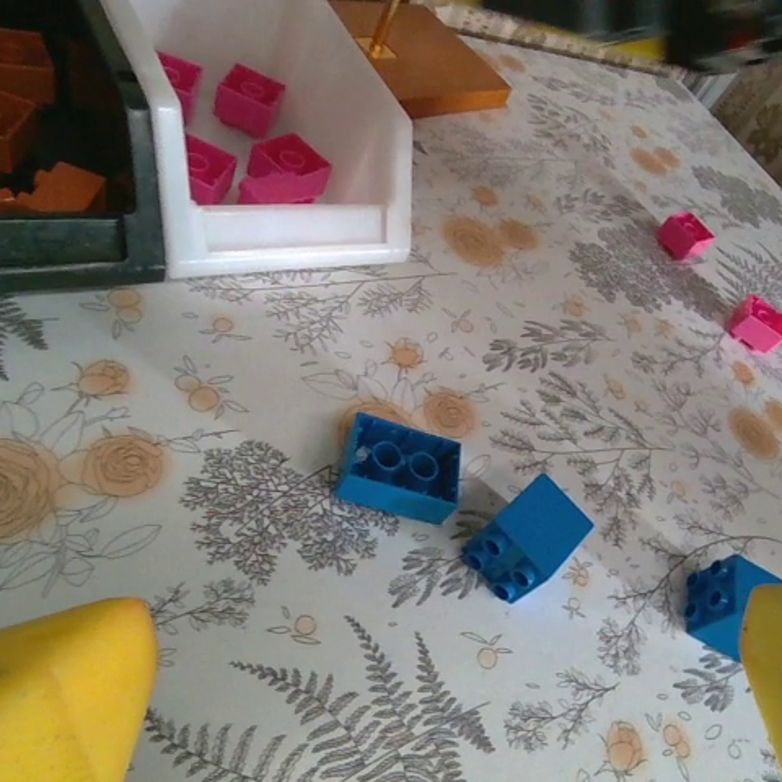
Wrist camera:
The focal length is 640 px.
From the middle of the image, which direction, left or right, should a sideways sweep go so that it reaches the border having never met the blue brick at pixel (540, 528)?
Left.

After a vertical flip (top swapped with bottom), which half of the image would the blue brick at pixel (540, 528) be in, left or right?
Right.

